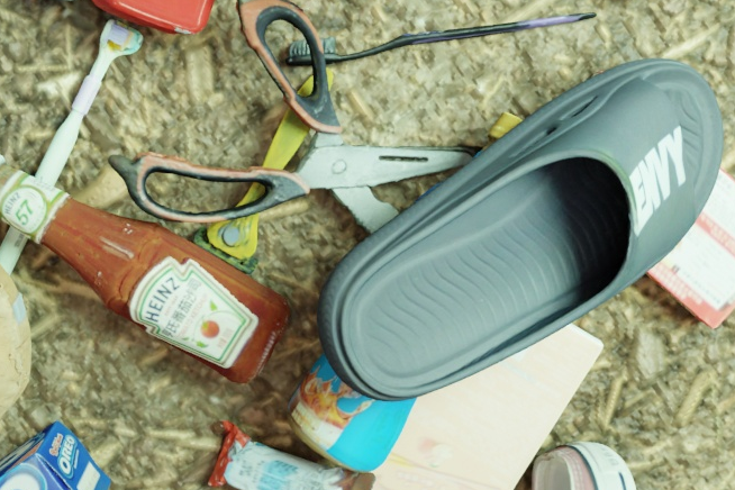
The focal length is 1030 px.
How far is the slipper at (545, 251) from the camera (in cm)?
53.3
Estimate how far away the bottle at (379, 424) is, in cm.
59.3
